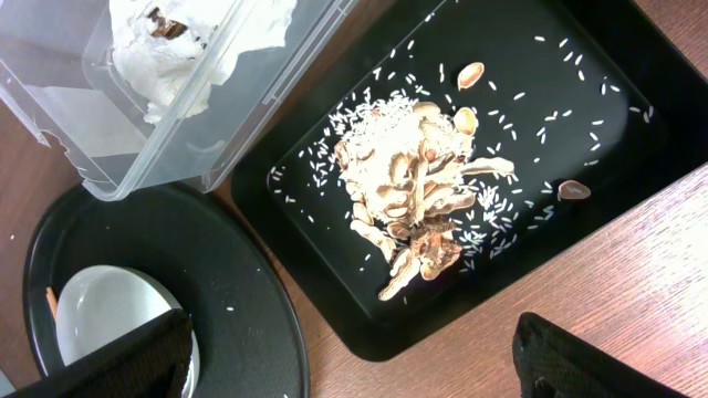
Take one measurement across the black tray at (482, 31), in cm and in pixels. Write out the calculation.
Physical size ~ 28.6 cm
Opposite edges: (277, 254), (649, 21)
Size in the image = sqrt((649 - 277)**2 + (254 - 21)**2) = 439 px
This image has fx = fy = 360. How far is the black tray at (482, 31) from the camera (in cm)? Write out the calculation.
Distance from the camera = focal length * physical size / size in the image = 360 * 28.6 / 439 = 23.5 cm
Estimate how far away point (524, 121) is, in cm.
24.6
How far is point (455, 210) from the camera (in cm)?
26.7
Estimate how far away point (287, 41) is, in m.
0.282
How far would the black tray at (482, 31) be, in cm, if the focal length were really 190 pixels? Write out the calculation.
Distance from the camera = focal length * physical size / size in the image = 190 * 28.6 / 439 = 12.4 cm
